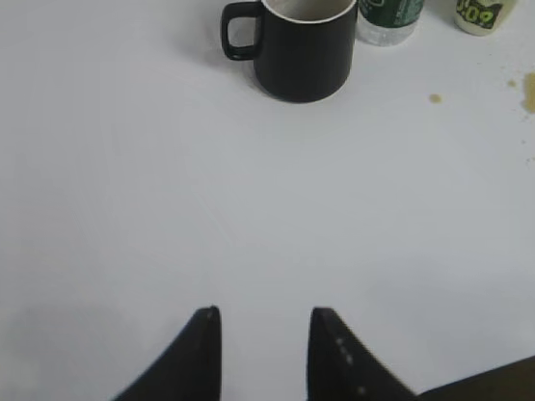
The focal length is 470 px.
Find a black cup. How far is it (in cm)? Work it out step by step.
Position in the image: (297, 43)
Endpoints: (224, 51), (352, 51)
Apparent size = 352 − 224 = 128 px
Real size ≈ 11.1 cm
Distance = focal length × real size ÷ apparent size = 470 × 11.1 ÷ 128 = 40.8 cm
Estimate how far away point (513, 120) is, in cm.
41.3
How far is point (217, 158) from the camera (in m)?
0.40
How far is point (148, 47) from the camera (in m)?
0.47
